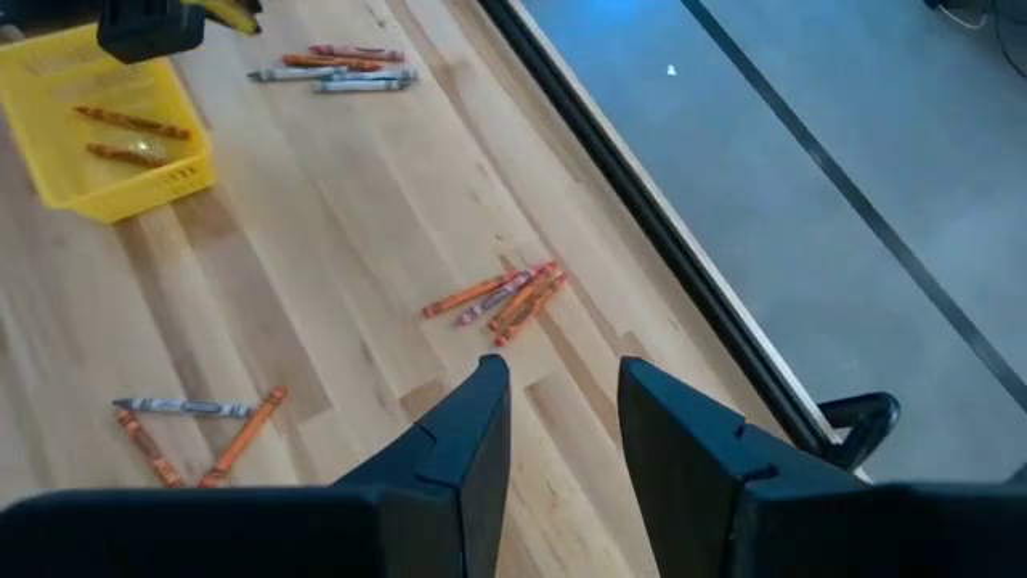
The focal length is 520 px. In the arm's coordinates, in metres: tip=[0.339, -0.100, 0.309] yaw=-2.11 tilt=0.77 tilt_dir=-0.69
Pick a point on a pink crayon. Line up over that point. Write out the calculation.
Pink crayon: pixel (525, 275)
Going straight down, the gripper lands at: (476, 473)
Gap right in the picture: about 0.038 m
Gap up in the picture: about 0.167 m
Picture right, in the arm's axes = (cos(yaw), sin(yaw)) = (cos(-2.11), sin(-2.11)) = (-0.513, -0.858)
Picture up, in the arm's axes = (-sin(yaw), cos(yaw)) = (0.858, -0.513)
Move = gap right * picture right + gap up * picture up = 0.038 * (-0.513, -0.858) + 0.167 * (0.858, -0.513) = (0.124, -0.118) m
New position = tip + move = (0.339, -0.100) + (0.124, -0.118) = (0.463, -0.218) m
Length of the move = sqrt(0.124^2 + (-0.118)^2) = 0.171 m
Lined up before the move (within 0.02 m)? 0.171 >= 0.02, so no
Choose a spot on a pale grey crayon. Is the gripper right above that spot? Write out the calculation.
Pale grey crayon: pixel (140, 403)
Going straight down, the gripper lands at: (476, 473)
Gap right in the picture: about -0.246 m
Gap up in the picture: about 0.044 m
Picture right, in the arm's axes = (cos(yaw), sin(yaw)) = (cos(-2.11), sin(-2.11)) = (-0.513, -0.858)
Picture up, in the arm's axes = (-sin(yaw), cos(yaw)) = (0.858, -0.513)
Move = gap right * picture right + gap up * picture up = -0.246 * (-0.513, -0.858) + 0.044 * (0.858, -0.513) = (0.164, 0.188) m
New position = tip + move = (0.339, -0.100) + (0.164, 0.188) = (0.503, 0.088) m
Length of the move = sqrt(0.164^2 + 0.188^2) = 0.249 m
Lined up (within 0.02 m)? 0.249 >= 0.02, so no
